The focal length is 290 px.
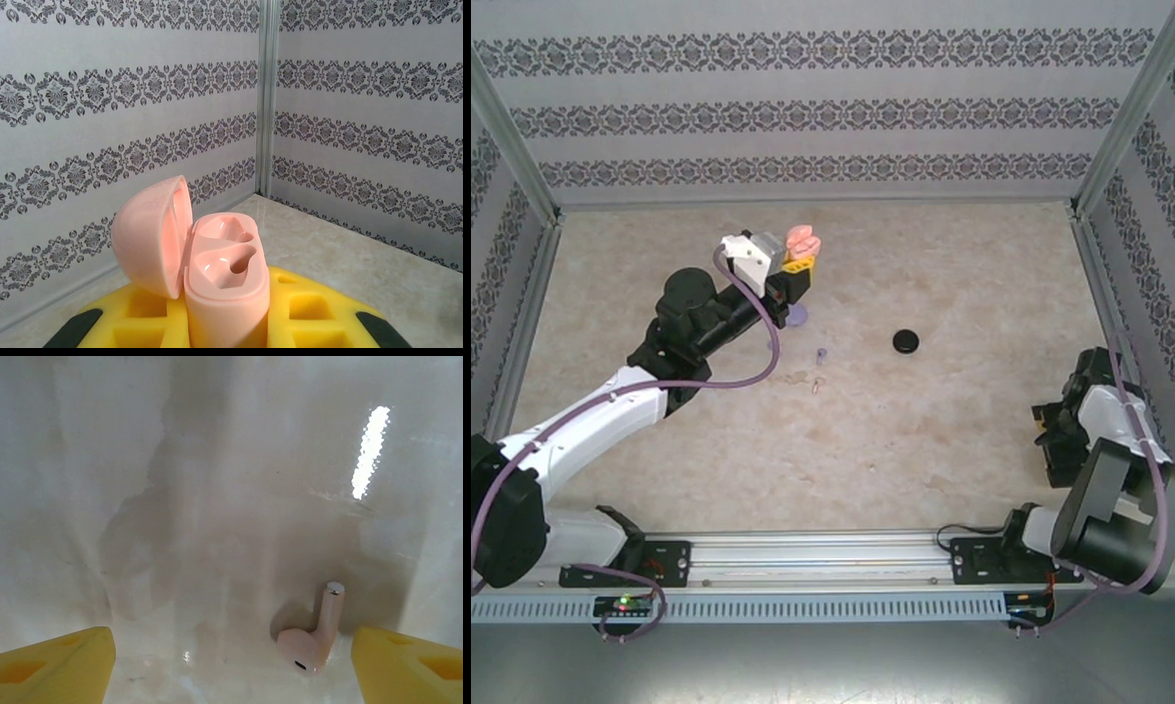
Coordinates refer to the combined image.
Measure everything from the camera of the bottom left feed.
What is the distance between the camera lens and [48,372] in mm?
71

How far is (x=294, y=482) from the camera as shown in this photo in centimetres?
7.8

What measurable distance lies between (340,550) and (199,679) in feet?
0.23

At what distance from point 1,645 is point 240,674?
0.301 ft

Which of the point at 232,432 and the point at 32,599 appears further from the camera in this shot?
the point at 32,599

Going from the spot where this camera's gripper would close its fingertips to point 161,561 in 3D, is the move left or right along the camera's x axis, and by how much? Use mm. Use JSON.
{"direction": "left", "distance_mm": 23}

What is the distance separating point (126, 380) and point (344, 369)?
5.4 cm

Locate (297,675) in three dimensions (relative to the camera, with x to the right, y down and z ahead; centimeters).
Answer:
(2.4, 5.3, 10.5)

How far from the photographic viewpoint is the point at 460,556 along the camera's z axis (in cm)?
8.3

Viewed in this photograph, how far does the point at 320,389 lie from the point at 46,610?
112 millimetres

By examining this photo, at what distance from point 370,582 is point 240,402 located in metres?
0.07

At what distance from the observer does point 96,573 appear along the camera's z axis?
93 mm

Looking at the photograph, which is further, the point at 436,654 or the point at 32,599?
the point at 32,599

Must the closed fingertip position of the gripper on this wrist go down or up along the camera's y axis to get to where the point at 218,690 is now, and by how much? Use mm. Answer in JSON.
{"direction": "down", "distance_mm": 26}

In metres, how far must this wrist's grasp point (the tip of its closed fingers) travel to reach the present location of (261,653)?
0.01

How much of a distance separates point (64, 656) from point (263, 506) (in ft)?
0.21

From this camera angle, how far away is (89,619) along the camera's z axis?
0.330ft

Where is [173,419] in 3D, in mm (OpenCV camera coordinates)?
(-15, -30, 74)

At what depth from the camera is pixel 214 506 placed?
0.270 ft

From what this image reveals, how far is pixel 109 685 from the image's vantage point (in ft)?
0.37

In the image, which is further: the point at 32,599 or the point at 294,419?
the point at 32,599

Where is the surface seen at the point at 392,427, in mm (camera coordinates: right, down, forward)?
(41, -27, 72)

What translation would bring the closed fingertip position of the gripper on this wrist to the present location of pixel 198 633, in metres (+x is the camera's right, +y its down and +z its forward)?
(-0.012, 0.000, 0.006)

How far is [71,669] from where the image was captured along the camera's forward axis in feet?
0.23

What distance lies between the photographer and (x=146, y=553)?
8.9 centimetres
